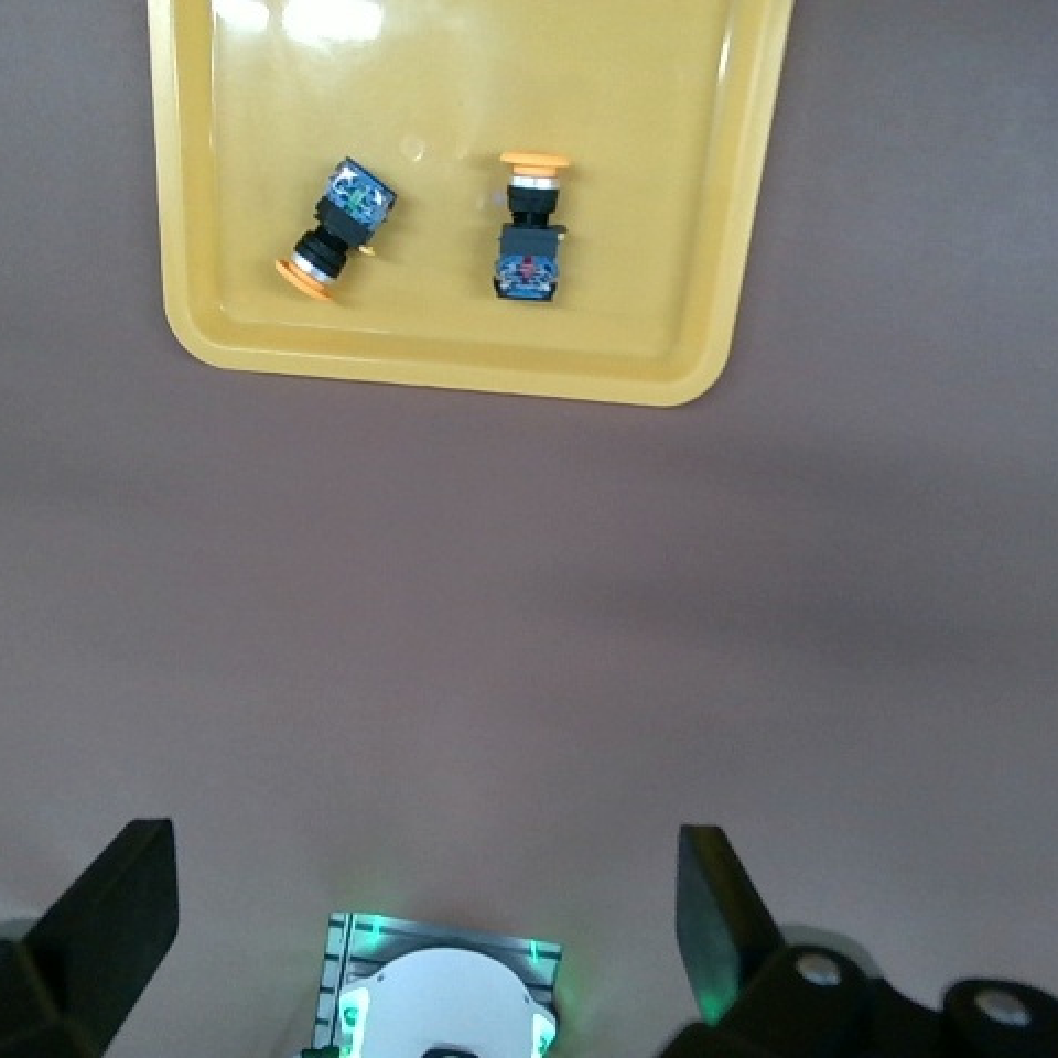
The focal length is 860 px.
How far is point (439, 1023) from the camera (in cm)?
65.4
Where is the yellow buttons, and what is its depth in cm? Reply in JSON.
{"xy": [338, 230], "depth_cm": 48.0}
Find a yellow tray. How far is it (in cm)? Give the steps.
Pixel: (463, 89)
Endpoints: (159, 203), (757, 203)
Size in the image = 757 − 159 = 598 px
Actual size ≈ 33.8 cm
Depth = focal length × actual size ÷ size in the image = 860 × 33.8 ÷ 598 = 48.6 cm
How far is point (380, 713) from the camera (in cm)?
63.2
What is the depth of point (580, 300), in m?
0.522
